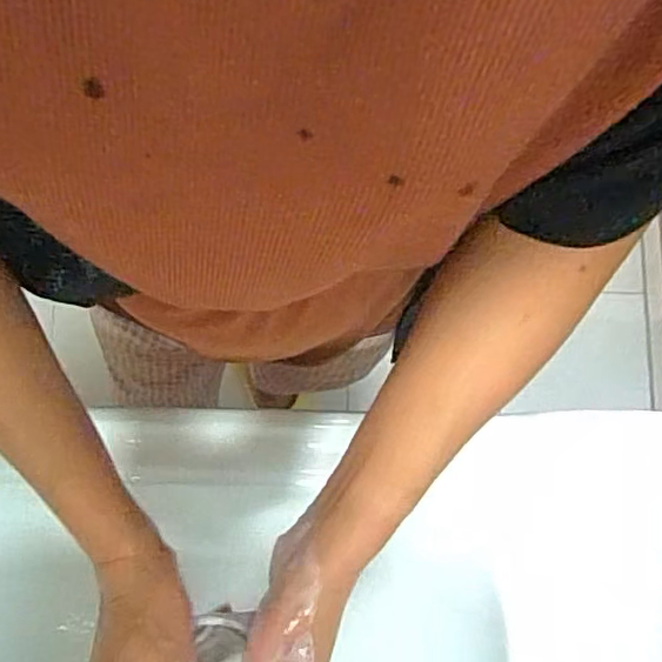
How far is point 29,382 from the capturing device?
1.202ft

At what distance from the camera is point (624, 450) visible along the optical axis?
587mm

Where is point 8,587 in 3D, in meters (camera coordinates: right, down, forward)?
(-0.302, 0.242, 0.593)

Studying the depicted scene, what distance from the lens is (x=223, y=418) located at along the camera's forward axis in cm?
57.0

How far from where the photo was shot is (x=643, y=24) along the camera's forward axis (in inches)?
9.40

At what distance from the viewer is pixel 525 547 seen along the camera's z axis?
608mm

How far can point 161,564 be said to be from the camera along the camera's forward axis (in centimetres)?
36.8

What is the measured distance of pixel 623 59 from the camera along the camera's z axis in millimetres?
251

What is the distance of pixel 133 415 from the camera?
21.81 inches

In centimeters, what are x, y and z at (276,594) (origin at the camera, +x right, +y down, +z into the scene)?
(-3.3, 15.1, 37.5)

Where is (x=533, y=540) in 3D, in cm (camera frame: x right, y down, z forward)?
(16.8, 18.8, 60.7)

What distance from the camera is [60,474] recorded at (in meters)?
0.360
